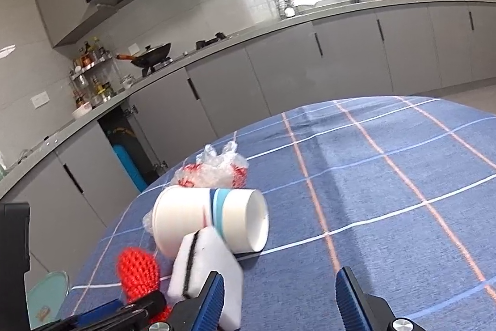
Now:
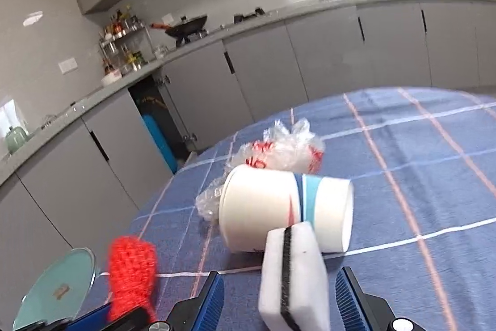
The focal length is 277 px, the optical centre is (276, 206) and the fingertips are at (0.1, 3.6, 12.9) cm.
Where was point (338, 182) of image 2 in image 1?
[243, 192]
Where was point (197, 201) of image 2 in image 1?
[144, 220]
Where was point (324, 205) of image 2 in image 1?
[230, 212]
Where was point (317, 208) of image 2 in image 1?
[224, 215]
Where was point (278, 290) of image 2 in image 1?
[182, 280]
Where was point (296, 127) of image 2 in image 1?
[225, 149]
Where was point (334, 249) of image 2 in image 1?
[245, 250]
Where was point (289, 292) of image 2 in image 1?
[189, 281]
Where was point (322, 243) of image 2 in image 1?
[233, 245]
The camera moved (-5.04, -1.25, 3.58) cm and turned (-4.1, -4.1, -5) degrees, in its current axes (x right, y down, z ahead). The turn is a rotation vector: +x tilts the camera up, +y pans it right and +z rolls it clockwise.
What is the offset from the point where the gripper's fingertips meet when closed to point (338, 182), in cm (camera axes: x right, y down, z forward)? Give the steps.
Match in image 1: (243, 192)
Lens distortion: small
With the camera's turn undone = (243, 192) rotated by (4.1, 4.1, 5) degrees = (265, 170)
Parallax in x = 265 - 338 = -73 px
Pixels from centre = 265 - 276 = -11 px
Depth = (focal length × move right - pixels from centre × move ahead) / parallax = (277 × (-5.04) - (-11) × 3.58) / (-73) = (-1396.08 - (-39.38)) / (-73) = -1356.7 / (-73) = 18.6 cm
Right of the camera = (x - centre x) × depth / focal length = (338 - 276) × 18.6 / 277 = 4.2 cm
Down from the camera = (y - centre y) × depth / focal length = (182 - 206) × 18.6 / 277 = -1.6 cm
From the fingertips = (right, down, depth) - fingertips = (4.2, -1.6, 18.6) - (0.1, 3.6, 12.9) = (4.1, -5.2, 5.7) cm
Between the fingers? no
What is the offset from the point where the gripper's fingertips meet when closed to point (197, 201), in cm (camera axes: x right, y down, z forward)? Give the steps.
Match in image 1: (144, 220)
Lens distortion: too large to triangulate
Depth ≈ 25.5 cm
Right of the camera = (x - centre x) × depth / focal length = (197 - 276) × 25.5 / 277 = -7.3 cm
Down from the camera = (y - centre y) × depth / focal length = (201 - 206) × 25.5 / 277 = -0.5 cm
From the fingertips = (right, down, depth) - fingertips = (-7.3, -0.5, 25.5) - (0.1, 3.6, 12.9) = (-7.4, -4.1, 12.6) cm
Between the fingers? no
